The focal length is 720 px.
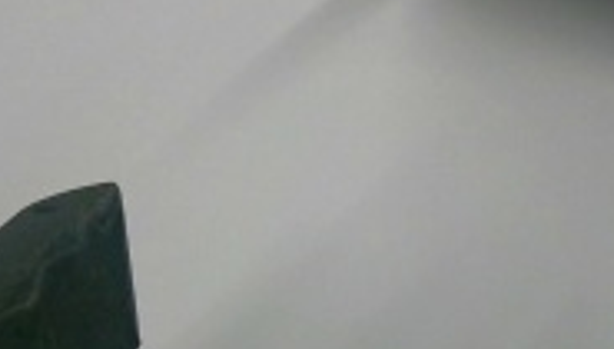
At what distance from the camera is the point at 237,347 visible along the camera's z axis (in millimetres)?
160

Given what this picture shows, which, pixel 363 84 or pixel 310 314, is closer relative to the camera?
pixel 310 314

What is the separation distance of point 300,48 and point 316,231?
0.072m

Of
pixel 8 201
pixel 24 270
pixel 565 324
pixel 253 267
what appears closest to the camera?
pixel 24 270

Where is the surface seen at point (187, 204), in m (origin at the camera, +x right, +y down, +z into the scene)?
(-0.031, 0.008, 0.192)

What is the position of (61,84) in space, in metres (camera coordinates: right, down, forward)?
(-0.075, -0.027, 0.234)

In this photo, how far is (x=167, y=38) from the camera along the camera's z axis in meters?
0.242

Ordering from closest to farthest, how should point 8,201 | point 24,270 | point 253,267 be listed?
1. point 24,270
2. point 253,267
3. point 8,201

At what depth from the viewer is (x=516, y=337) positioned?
0.492 feet

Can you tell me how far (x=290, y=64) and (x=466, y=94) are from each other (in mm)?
55

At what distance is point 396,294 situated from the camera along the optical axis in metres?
0.162

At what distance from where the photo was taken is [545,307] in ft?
0.504

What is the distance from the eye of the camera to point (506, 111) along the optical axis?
0.642ft

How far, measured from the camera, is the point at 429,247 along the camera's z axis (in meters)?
0.169

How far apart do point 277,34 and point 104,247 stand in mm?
152

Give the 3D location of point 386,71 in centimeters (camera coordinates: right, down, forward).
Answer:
(2.4, -3.0, 21.5)

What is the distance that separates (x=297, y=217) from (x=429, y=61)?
0.067 metres

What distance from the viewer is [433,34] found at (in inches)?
8.77

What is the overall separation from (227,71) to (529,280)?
114mm

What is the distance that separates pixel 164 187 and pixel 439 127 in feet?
0.248

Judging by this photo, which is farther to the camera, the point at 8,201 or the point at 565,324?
the point at 8,201

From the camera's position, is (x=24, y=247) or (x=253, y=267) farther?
(x=253, y=267)

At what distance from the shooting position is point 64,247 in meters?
0.086
